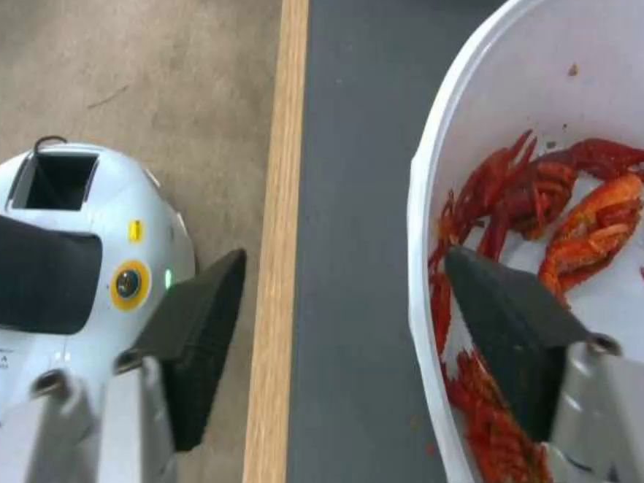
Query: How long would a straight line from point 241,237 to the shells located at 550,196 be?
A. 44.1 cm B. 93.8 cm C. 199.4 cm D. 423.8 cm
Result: B
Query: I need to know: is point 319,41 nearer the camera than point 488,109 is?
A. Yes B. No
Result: B
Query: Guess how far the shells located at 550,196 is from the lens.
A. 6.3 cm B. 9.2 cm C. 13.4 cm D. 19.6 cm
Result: D
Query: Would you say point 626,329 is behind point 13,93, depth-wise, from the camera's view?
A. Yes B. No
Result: B
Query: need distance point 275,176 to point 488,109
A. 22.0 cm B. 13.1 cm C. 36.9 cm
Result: B
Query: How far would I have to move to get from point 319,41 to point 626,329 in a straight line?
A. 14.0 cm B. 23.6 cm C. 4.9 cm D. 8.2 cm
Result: B
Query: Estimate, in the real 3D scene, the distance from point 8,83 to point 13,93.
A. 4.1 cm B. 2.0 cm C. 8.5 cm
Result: A
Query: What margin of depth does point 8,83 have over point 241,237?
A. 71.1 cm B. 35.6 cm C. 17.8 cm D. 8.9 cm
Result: C
